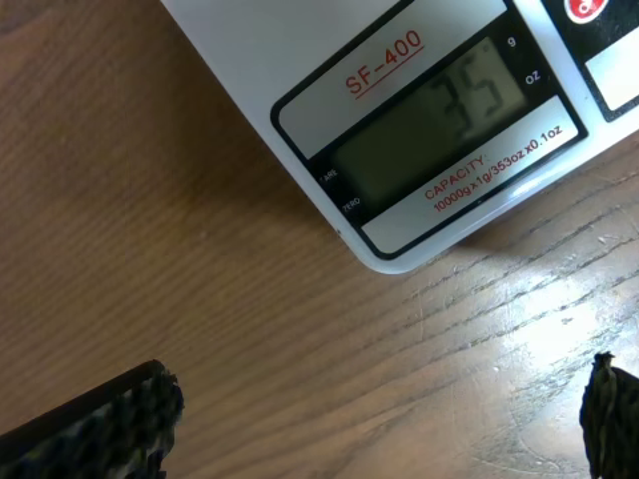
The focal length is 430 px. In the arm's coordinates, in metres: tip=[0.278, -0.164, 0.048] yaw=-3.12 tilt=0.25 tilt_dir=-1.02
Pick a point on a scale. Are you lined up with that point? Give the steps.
Scale: at (426, 105)
Going straight down, the gripper lands at: (403, 297)
Error right in the image: about 0.006 m
Error up in the image: about 0.063 m
Image right, in the arm's axes = (cos(yaw), sin(yaw)) = (cos(-3.12), sin(-3.12)) = (-1.000, -0.022)
Image up, in the arm's axes = (-sin(yaw), cos(yaw)) = (0.022, -1.000)
Move = error right * image right + error up * image up = 0.006 * (-1.000, -0.022) + 0.063 * (0.022, -1.000) = (-0.005, -0.063) m
Goal = tip + move = (0.278, -0.164) + (-0.005, -0.063) = (0.273, -0.227) m
Distance to move = sqrt((-0.005)^2 + (-0.063)^2) = 0.063 m
Lined up (within 0.02 m)? 0.063 >= 0.02, so no
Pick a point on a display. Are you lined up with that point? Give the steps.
Display: at (470, 97)
Going straight down, the gripper lands at: (403, 297)
Error right in the image: about 0.018 m
Error up in the image: about 0.065 m
Image right, in the arm's axes = (cos(yaw), sin(yaw)) = (cos(-3.12), sin(-3.12)) = (-1.000, -0.022)
Image up, in the arm's axes = (-sin(yaw), cos(yaw)) = (0.022, -1.000)
Move = error right * image right + error up * image up = 0.018 * (-1.000, -0.022) + 0.065 * (0.022, -1.000) = (-0.017, -0.065) m
Goal = tip + move = (0.278, -0.164) + (-0.017, -0.065) = (0.261, -0.229) m
Distance to move = sqrt((-0.017)^2 + (-0.065)^2) = 0.067 m
Lined up (within 0.02 m)? 0.067 >= 0.02, so no
